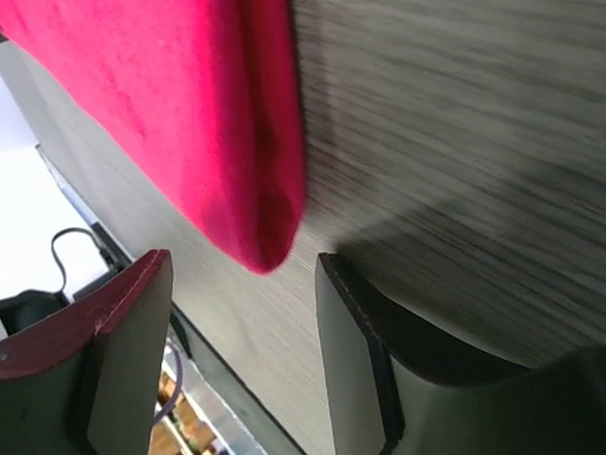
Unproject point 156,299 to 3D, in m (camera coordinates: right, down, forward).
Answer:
(-0.034, 0.017, 0.123)

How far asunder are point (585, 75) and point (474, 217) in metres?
0.034

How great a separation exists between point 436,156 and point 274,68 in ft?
0.121

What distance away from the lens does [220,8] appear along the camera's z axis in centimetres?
9.5

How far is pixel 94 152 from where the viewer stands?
1.220ft

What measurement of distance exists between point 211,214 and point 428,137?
7.2cm

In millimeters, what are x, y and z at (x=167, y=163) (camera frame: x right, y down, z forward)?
(-40, -19, 156)

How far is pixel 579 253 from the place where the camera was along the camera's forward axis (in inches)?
3.20

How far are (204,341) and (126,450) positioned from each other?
372 millimetres

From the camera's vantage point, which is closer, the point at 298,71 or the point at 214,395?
the point at 298,71

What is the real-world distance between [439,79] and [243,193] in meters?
0.061

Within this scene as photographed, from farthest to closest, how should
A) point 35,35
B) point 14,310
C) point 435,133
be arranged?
1. point 14,310
2. point 35,35
3. point 435,133

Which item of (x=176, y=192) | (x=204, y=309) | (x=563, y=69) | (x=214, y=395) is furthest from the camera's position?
(x=214, y=395)

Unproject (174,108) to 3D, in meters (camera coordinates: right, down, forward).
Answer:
(-0.032, -0.030, 0.130)

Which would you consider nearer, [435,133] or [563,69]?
[563,69]

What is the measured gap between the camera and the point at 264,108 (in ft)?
0.374

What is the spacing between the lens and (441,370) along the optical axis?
71 millimetres

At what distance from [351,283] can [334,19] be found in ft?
0.175

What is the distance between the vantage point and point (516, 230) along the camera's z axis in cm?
8.8

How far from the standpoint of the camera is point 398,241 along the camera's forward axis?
0.389ft

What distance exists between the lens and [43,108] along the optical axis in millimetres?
459

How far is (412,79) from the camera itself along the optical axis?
86mm

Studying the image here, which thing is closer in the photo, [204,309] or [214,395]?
[204,309]
